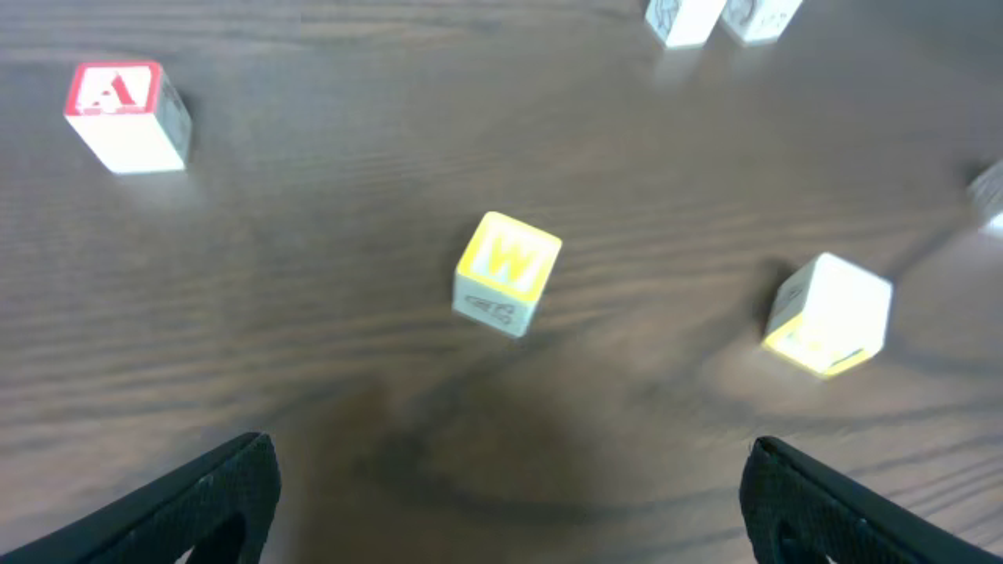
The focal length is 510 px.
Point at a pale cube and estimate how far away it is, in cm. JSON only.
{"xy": [754, 22], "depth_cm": 29.7}
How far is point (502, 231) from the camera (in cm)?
18.3
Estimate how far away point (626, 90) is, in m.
0.276
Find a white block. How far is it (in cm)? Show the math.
Pixel: (826, 326)
Edge pixels: (806, 367), (856, 266)
Apparent size = sqrt((856 - 806)**2 + (367 - 266)**2) = 113 px
Physical size ~ 4.4 cm
Distance = focal length * physical size / apparent size = 510 * 4.4 / 113 = 19.9 cm
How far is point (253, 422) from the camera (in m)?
0.172
